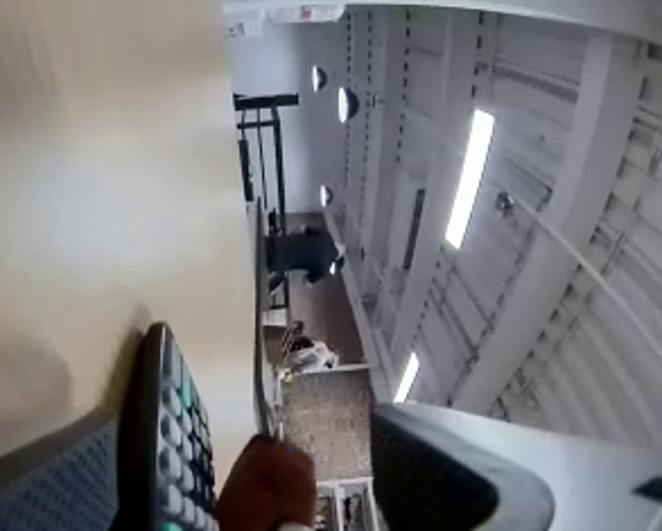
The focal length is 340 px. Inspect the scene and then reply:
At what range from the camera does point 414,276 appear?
5.024m

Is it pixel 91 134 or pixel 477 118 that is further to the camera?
pixel 477 118

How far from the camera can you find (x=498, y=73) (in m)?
2.934

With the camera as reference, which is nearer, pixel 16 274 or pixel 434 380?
pixel 16 274

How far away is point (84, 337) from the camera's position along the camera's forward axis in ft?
0.335

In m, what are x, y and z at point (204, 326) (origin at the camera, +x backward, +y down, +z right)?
(-0.309, 0.060, -0.119)

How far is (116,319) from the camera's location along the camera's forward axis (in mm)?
129

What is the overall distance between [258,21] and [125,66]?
1.939 m

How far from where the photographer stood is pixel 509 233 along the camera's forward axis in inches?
127.75

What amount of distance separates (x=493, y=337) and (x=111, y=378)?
3.443 m

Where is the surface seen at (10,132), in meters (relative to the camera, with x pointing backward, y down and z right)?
(-0.061, -0.036, -0.084)

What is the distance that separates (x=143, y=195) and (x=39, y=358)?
11.5 cm

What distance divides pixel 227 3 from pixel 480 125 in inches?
83.76

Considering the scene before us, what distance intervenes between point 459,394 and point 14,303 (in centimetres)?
411.4

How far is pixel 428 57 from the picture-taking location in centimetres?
410.5

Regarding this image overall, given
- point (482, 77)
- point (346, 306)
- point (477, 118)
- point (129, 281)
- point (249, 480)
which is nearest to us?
point (129, 281)

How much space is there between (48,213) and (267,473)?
0.223 m

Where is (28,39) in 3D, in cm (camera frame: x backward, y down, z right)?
(-6.2, -6.9, -8.6)

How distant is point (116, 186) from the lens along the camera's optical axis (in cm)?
13.0

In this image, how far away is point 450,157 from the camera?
3.892 m

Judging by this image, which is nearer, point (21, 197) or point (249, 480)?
point (21, 197)

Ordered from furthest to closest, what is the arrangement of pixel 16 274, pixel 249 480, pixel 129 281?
pixel 249 480 → pixel 129 281 → pixel 16 274

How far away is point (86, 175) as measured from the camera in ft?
0.343
